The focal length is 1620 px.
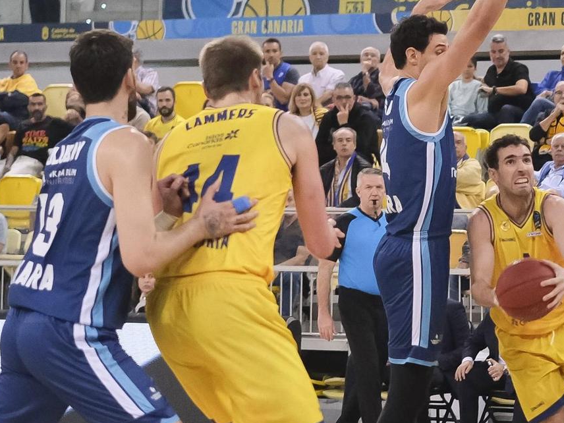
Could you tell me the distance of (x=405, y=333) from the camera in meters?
7.00

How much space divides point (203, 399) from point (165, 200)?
0.68m

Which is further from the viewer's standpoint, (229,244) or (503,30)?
(503,30)

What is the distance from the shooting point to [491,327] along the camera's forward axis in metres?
13.4

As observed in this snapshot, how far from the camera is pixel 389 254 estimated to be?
23.1 ft

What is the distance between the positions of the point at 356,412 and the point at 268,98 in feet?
19.7

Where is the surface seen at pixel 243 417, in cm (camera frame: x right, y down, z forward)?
(-12, 65, 513)

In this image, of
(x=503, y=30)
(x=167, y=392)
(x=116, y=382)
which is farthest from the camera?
(x=503, y=30)

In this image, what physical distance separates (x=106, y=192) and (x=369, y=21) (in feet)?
50.0

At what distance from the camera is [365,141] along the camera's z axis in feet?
52.1

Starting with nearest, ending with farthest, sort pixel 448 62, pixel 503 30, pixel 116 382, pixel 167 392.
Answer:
pixel 116 382, pixel 448 62, pixel 167 392, pixel 503 30

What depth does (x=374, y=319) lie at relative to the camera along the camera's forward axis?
9842mm

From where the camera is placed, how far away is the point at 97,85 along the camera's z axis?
5199 millimetres

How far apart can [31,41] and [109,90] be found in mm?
17362

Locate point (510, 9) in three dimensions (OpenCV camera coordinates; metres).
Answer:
(2.71, -2.40, 19.23)

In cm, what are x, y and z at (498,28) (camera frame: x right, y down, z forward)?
(265, -225, 1982)

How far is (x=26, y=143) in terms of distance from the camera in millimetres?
18643

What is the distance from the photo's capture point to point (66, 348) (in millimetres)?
4963

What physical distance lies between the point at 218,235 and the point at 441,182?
214 centimetres

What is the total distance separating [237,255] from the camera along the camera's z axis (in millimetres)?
5222

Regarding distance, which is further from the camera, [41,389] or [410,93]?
[410,93]

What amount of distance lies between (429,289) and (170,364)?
6.28 ft
